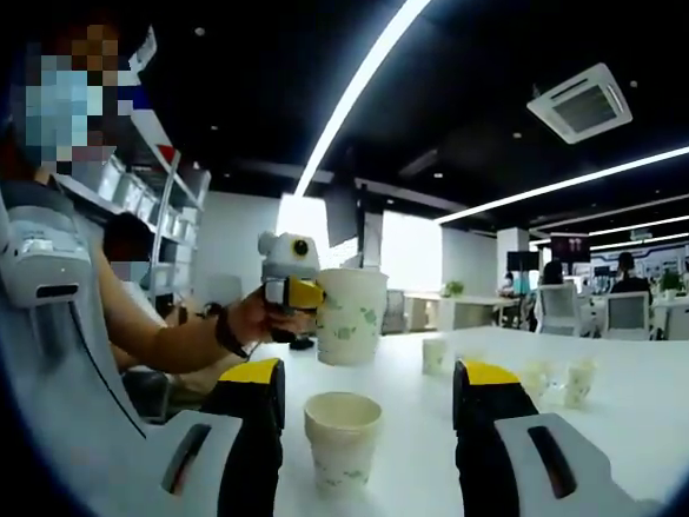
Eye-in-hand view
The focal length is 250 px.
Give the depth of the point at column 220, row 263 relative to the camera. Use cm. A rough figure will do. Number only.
472
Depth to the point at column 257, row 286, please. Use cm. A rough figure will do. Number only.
491
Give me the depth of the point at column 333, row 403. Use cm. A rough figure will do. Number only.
17
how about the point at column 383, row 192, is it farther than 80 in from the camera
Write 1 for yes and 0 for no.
1
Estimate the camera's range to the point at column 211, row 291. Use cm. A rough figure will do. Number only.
260
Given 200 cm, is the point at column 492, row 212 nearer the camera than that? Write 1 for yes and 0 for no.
0
